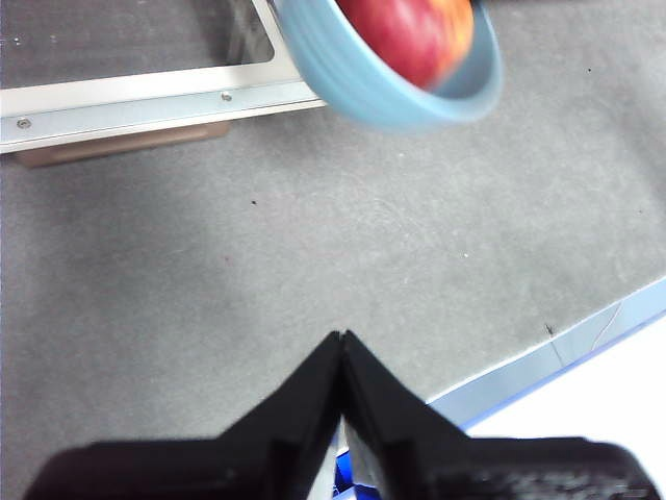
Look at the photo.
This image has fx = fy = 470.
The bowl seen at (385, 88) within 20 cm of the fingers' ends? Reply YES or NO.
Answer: YES
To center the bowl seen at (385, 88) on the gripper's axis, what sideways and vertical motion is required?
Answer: right: 1.9 cm, then up: 6.5 cm
